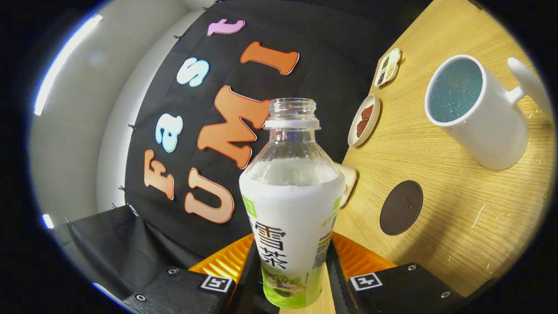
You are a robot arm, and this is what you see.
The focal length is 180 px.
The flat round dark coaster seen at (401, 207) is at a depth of 8.7 in.
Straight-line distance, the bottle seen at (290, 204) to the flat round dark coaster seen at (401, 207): 9.4 in.
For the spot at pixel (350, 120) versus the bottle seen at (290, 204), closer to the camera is the bottle seen at (290, 204).
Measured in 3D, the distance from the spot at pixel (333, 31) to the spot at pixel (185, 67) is 32.3 in.
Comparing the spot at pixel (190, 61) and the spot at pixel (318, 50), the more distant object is the spot at pixel (190, 61).
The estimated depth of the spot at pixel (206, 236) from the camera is 32.0 in.
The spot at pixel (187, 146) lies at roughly 31.7 in from the camera.
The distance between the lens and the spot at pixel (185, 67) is 31.8 in.
